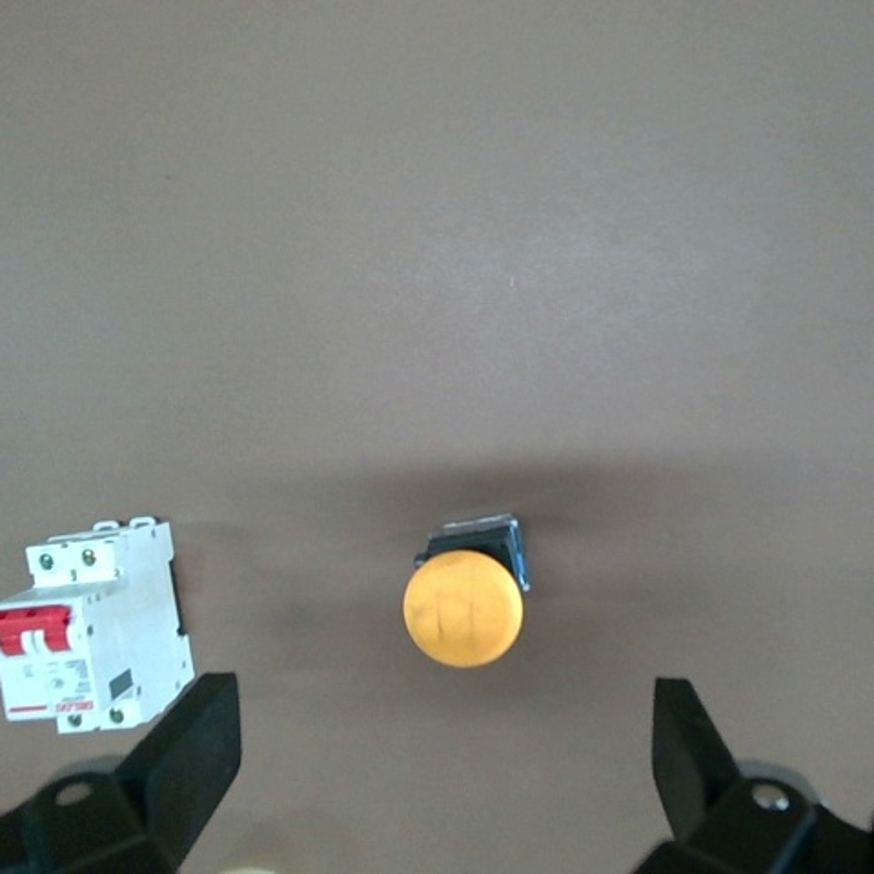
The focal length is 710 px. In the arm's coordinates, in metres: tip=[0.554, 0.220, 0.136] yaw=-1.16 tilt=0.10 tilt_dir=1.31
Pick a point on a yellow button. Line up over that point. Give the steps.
Yellow button: at (463, 605)
Going straight down, the gripper lands at: (480, 610)
Gap right in the image ≈ -0.005 m
Gap up in the image ≈ 0.001 m
Image right, in the arm's axes = (cos(yaw), sin(yaw)) = (cos(-1.16), sin(-1.16)) = (0.399, -0.917)
Image up, in the arm's axes = (-sin(yaw), cos(yaw)) = (0.917, 0.399)
Move = gap right × image right + gap up × image up = -0.005 × (0.399, -0.917) + 0.001 × (0.917, 0.399) = (-0.001, 0.005) m
New position = tip + move = (0.554, 0.220) + (-0.001, 0.005) = (0.553, 0.225) m
Distance to move = √((-0.001)² + 0.005²) = 0.005 m
Lined up already (within 0.02 m)? 0.005 < 0.02, so yes
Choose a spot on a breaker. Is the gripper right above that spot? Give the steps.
Breaker: at (86, 623)
Going straight down, the gripper lands at: (480, 610)
Gap right in the image ≈ -0.145 m
Gap up in the image ≈ -0.011 m
Image right, in the arm's axes = (cos(yaw), sin(yaw)) = (cos(-1.16), sin(-1.16)) = (0.399, -0.917)
Image up, in the arm's axes = (-sin(yaw), cos(yaw)) = (0.917, 0.399)
Move = gap right × image right + gap up × image up = -0.145 × (0.399, -0.917) + (-0.011) × (0.917, 0.399) = (-0.068, 0.129) m
New position = tip + move = (0.554, 0.220) + (-0.068, 0.129) = (0.486, 0.349) m
Distance to move = √((-0.068)² + 0.129²) = 0.146 m
Lined up (within 0.02 m)? 0.146 ≥ 0.02, so no
